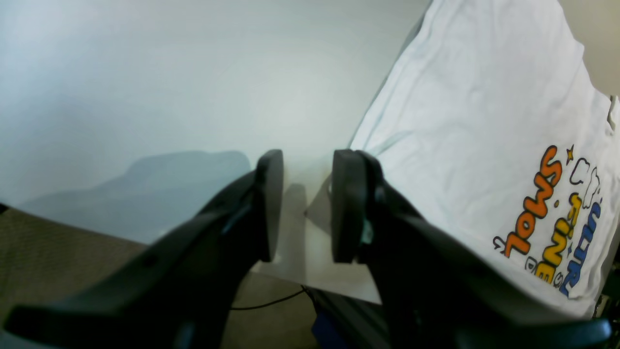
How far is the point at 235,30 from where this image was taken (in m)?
0.151

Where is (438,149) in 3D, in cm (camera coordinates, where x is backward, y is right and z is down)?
(-24.0, 11.2, -2.5)

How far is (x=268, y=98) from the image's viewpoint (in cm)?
16.5

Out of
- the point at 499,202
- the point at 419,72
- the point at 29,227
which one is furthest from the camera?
the point at 499,202

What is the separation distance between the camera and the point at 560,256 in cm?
38.6

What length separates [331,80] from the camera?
0.599 feet

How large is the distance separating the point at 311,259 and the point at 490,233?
0.741ft

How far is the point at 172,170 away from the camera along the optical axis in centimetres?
14.6

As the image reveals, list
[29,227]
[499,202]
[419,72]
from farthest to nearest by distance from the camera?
[499,202] → [419,72] → [29,227]

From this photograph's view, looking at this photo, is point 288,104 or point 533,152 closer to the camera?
point 288,104

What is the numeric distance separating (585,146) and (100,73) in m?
0.564

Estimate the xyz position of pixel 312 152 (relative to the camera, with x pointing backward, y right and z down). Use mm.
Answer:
(-184, -2, -17)

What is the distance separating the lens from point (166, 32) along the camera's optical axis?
0.136m

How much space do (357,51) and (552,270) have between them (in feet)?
1.424

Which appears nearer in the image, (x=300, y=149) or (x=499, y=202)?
(x=300, y=149)

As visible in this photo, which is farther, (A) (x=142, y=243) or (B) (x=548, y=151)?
(B) (x=548, y=151)

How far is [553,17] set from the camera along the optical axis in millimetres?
294

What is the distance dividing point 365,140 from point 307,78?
6.4 cm

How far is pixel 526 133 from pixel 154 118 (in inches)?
14.55

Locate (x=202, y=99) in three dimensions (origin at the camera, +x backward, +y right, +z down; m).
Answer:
(-0.148, -0.064, -0.044)

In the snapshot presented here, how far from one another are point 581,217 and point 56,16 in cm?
62.4

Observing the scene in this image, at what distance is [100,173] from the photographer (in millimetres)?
132

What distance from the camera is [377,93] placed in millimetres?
202
